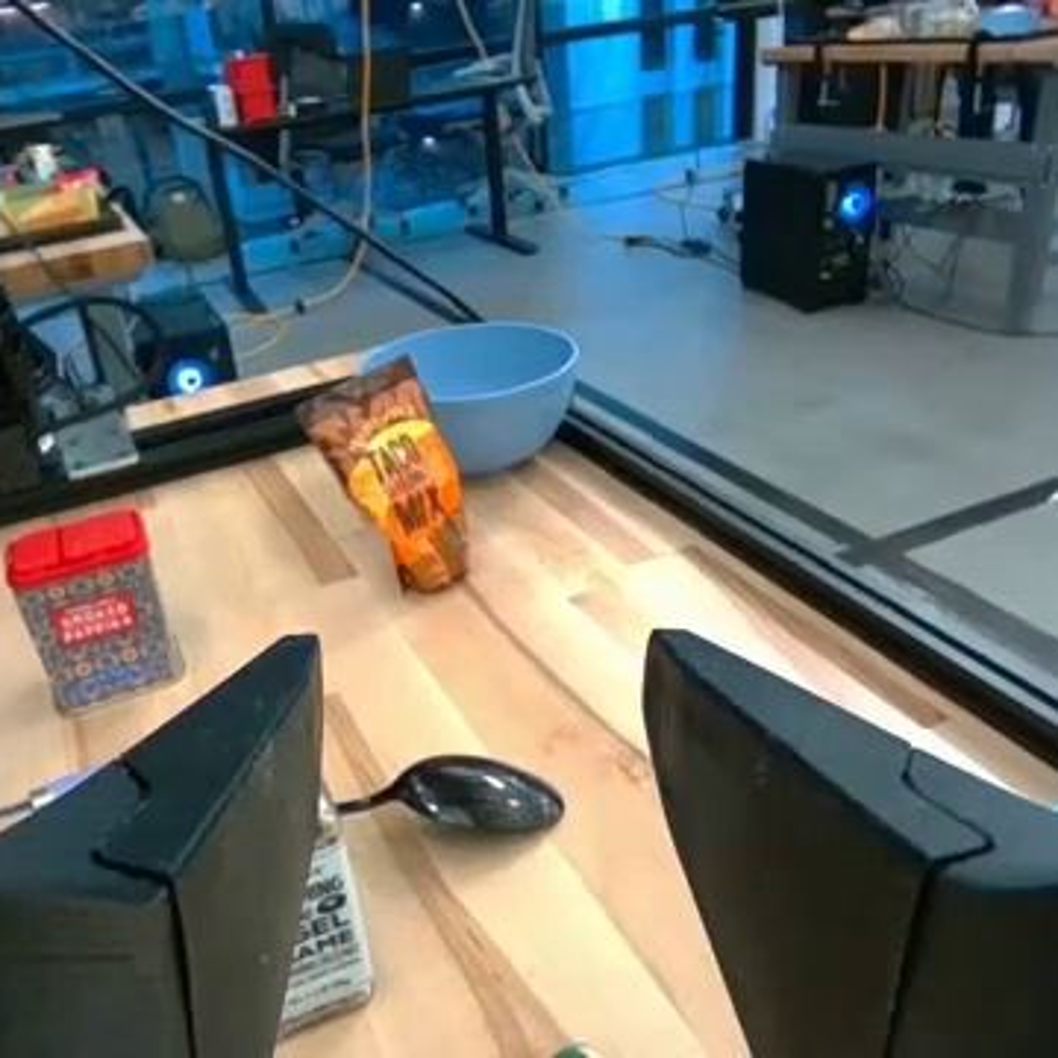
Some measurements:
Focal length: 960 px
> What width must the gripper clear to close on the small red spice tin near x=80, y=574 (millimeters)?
60 mm.
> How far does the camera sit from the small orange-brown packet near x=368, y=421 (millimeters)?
509 mm.
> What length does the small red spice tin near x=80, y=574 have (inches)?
3.4 in.
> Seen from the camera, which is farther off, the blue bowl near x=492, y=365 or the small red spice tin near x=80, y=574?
The blue bowl.
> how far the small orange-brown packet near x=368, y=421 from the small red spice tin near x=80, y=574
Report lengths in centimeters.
16.6 cm.
